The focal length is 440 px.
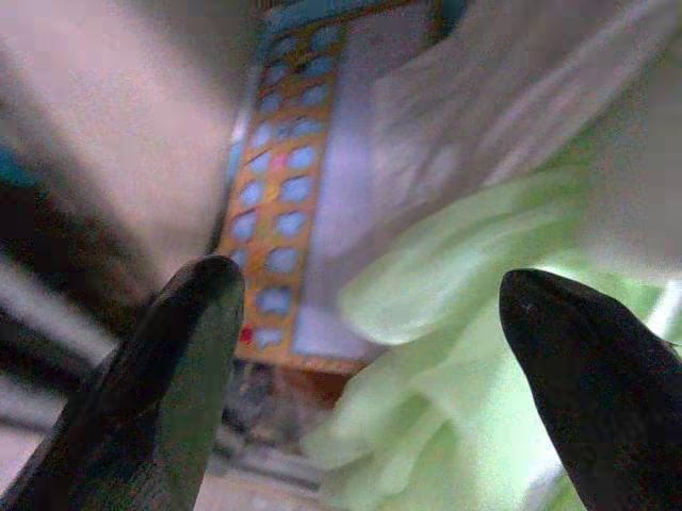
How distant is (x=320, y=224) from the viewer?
0.384m

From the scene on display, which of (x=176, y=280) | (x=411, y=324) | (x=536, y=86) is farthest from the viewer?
(x=536, y=86)

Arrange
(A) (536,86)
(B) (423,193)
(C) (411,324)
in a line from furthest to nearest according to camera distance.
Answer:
(B) (423,193), (A) (536,86), (C) (411,324)

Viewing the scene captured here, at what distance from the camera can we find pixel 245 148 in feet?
1.430

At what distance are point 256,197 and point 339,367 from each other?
18.2cm

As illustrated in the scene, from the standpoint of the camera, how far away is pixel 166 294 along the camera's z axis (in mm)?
78

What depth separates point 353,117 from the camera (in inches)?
16.13

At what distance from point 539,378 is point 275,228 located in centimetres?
33.3

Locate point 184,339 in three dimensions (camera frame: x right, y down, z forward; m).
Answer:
(-0.025, 0.013, 0.067)

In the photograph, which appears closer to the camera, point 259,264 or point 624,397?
point 624,397

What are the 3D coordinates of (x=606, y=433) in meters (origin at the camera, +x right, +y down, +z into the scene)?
(0.040, 0.027, 0.065)

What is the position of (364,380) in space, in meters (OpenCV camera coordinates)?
(0.014, 0.085, 0.292)

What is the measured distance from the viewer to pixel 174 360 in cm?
6.4

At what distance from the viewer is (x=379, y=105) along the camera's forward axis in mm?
406

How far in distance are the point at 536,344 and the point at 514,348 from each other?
0.013 meters

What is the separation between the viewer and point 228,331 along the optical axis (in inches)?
3.47

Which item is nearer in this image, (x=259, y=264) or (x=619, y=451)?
(x=619, y=451)

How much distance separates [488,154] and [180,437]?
11.06 inches

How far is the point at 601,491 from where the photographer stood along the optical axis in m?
0.067

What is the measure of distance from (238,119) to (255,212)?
92mm

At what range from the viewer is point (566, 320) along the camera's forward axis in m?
0.076

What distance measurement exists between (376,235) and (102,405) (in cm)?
31.2
